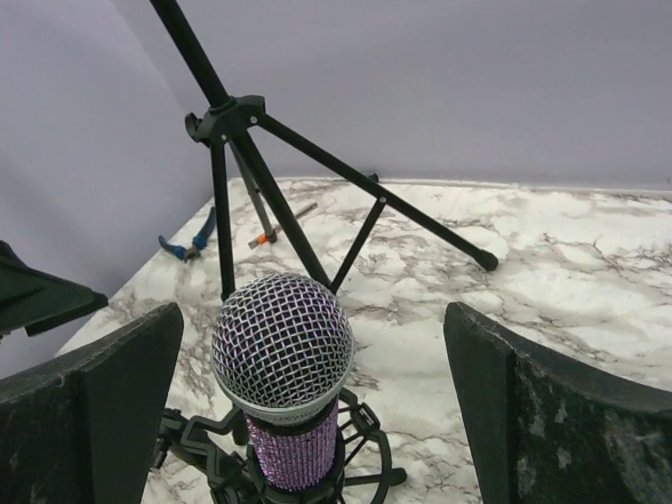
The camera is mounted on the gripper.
Which of the surface at (192,448) and the surface at (424,106) is the camera farther from?
A: the surface at (424,106) B: the surface at (192,448)
A
Check: the surface at (634,426) nearer than 3 centimeters to camera?
A: No B: Yes
A
From where this photo was taken, how far away is the surface at (454,470)?
A: 101 centimeters B: 61 centimeters C: 37 centimeters D: 23 centimeters
C
How far off is the surface at (424,106) from the surface at (534,349)?
A: 57 centimeters B: 112 centimeters
A
Estimate depth: the surface at (580,326).
A: 12 centimeters B: 80 centimeters C: 42 centimeters D: 22 centimeters
C
